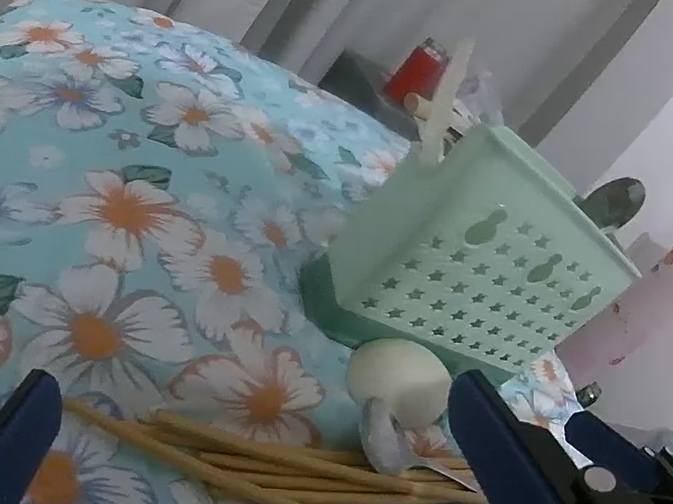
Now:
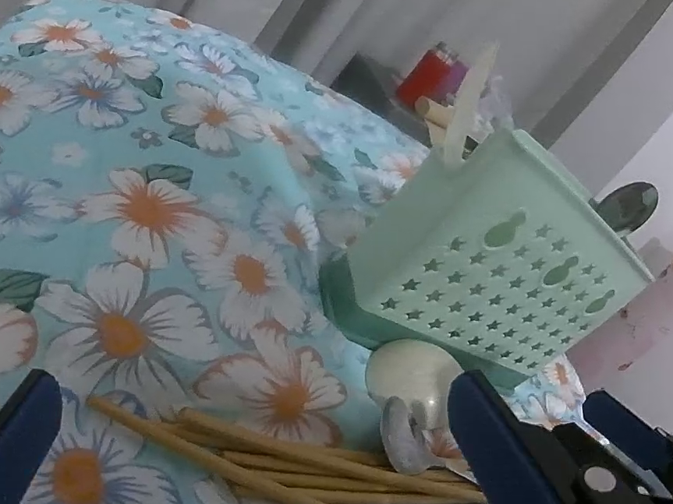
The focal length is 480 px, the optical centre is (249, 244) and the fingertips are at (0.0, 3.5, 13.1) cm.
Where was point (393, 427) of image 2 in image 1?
[374, 427]
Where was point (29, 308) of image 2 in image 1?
[3, 310]
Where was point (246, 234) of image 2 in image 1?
[223, 234]
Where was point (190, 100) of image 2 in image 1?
[170, 99]
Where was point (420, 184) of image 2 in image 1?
[399, 181]
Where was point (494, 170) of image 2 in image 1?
[473, 167]
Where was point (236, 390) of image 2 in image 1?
[211, 391]
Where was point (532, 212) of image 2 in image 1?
[512, 209]
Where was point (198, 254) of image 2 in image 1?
[174, 255]
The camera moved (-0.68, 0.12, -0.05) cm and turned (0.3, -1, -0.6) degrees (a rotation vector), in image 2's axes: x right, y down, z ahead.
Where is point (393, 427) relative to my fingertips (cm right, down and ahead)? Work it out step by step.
Match in image 1: (374, 427)
Lens distortion: too large to triangulate
Depth ~ 19.3 cm
Right of the camera ~ 6.4 cm
Down from the camera ~ 8.1 cm
Offset = (right, down, depth) - fingertips = (6.4, 8.1, 19.3) - (0.0, 3.5, 13.1) = (6.4, 4.6, 6.2) cm
Would closing now pinch that exact spot? no
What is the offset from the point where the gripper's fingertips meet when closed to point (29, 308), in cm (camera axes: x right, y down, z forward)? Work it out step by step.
Match in image 1: (3, 310)
Lens distortion: too large to triangulate
Depth ~ 14.2 cm
Right of the camera ~ -7.1 cm
Down from the camera ~ 2.1 cm
Offset = (right, down, depth) - fingertips = (-7.1, 2.1, 14.2) - (0.0, 3.5, 13.1) = (-7.1, -1.4, 1.1) cm
Would closing now pinch that exact spot? no
